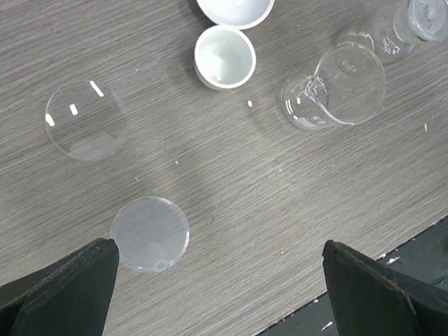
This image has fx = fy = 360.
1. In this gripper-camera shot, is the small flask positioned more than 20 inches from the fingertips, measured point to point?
No
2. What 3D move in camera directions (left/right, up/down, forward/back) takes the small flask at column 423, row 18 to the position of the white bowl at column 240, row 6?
Left 4.8 inches, up 1.2 inches and forward 1.6 inches
